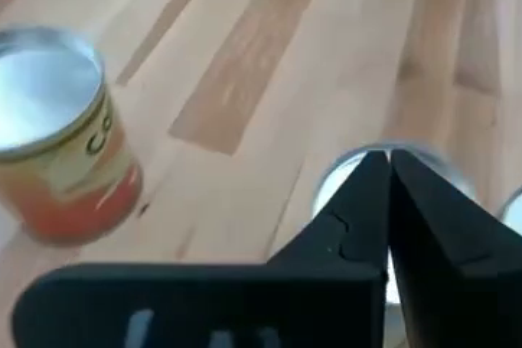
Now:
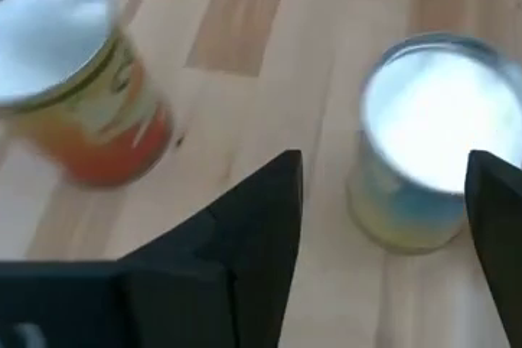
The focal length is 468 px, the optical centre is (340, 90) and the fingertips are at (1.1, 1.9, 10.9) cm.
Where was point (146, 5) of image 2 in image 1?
[139, 76]
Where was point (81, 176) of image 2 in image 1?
[38, 232]
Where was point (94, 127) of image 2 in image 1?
[62, 186]
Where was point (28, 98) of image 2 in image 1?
[4, 151]
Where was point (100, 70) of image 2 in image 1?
[78, 132]
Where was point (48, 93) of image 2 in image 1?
[24, 148]
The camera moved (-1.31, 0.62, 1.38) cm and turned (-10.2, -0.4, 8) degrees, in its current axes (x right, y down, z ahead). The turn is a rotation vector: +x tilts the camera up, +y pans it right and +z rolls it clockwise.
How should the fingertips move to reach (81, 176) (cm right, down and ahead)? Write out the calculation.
Match in image 1: (38, 232)
Lens distortion: small
With the camera's turn undone = (38, 232) rotated by (10.2, 0.4, -8) degrees = (72, 183)
Shift in x = 72 − 81 = -9 px, too small to triangulate
Estimated depth ≈ 23.8 cm
Right of the camera = (x − centre x) × depth / focal length = (81 − 340) × 23.8 / 468 = -13.2 cm
Down from the camera = (y − centre y) × depth / focal length = (176 − 90) × 23.8 / 468 = 4.4 cm
From the fingertips = (right, down, depth) − fingertips = (-13.2, 4.4, 23.8) − (1.1, 1.9, 10.9) = (-14.3, 2.5, 12.9) cm
Between the fingers? no
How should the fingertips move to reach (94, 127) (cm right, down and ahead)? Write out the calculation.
Match in image 1: (62, 186)
Lens distortion: small
With the camera's turn undone = (62, 186) rotated by (10.2, 0.4, -8) degrees = (84, 138)
Shift in y = 138 − 127 = 11 px
Pixels from centre = 138 − 90 = 48 px
Depth = (focal length × move down − pixels from centre × move ahead) / shift = (468 × 0.62 − 48 × 1.38) / 11 = (290.16 − 66.24) / 11 = 223.92 / 11 = 20.4 cm
Right of the camera = (x − centre x) × depth / focal length = (94 − 340) × 20.4 / 468 = -10.7 cm
Down from the camera = (y − centre y) × depth / focal length = (127 − 90) × 20.4 / 468 = 1.6 cm
From the fingertips = (right, down, depth) − fingertips = (-10.7, 1.6, 20.4) − (1.1, 1.9, 10.9) = (-11.8, -0.3, 9.5) cm
Between the fingers? no
